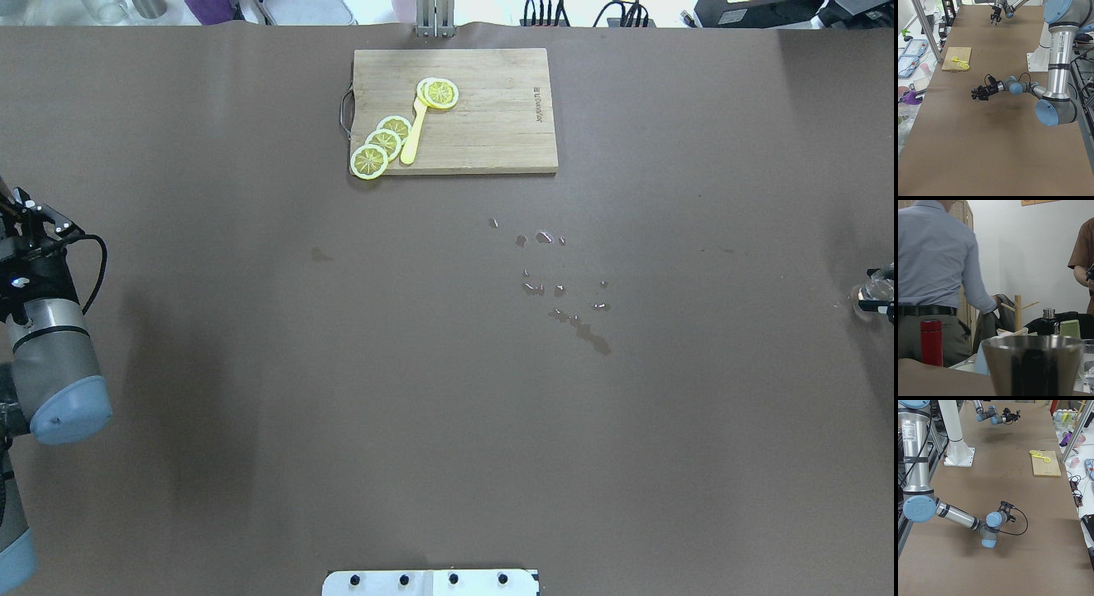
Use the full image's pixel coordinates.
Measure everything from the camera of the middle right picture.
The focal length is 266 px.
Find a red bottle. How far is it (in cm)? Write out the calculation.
Pixel: (931, 341)
Edge pixels: (921, 343), (942, 342)
Apparent span = √((942 − 921)² + (343 − 342)²) = 21 px
Physical span ≈ 6.2 cm
Depth = focal length × physical span ÷ apparent span = 266 × 6.2 ÷ 21 = 78.5 cm
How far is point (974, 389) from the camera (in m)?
0.594
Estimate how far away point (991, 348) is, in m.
0.147
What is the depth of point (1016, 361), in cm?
13.8
